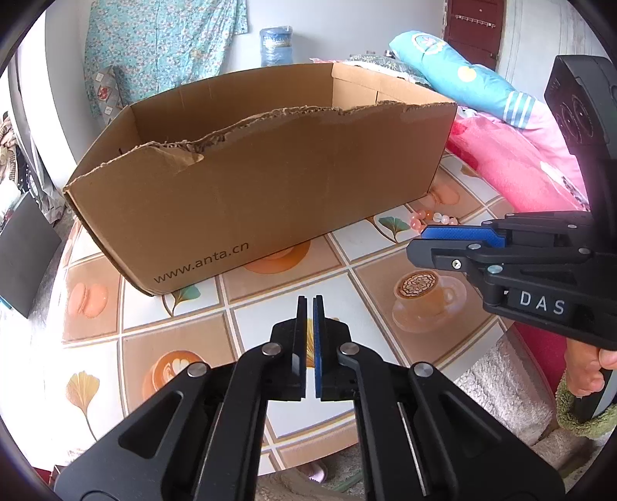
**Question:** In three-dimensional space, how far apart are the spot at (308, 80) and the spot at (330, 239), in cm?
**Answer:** Just about 25.8 cm.

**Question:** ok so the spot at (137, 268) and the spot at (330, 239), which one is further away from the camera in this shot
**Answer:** My answer is the spot at (330, 239).

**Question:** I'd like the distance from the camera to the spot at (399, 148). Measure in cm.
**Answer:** Looks like 16.9 cm.

